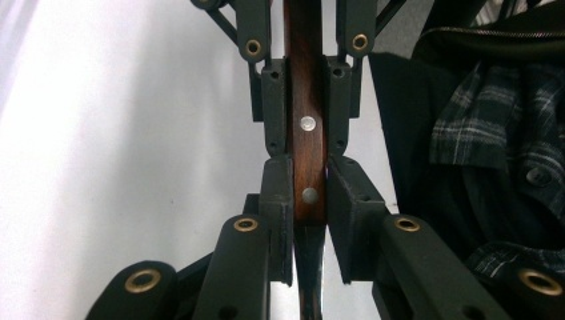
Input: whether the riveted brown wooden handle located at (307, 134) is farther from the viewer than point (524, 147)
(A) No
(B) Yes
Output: A
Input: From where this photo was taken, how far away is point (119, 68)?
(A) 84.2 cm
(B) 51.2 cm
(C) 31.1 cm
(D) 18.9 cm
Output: D
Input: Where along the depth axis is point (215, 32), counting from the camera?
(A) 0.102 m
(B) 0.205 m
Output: B
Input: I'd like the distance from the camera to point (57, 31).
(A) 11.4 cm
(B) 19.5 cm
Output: B
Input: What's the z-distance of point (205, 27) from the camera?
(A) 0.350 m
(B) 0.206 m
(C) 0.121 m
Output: B
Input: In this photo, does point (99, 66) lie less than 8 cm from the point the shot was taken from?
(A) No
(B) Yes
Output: A
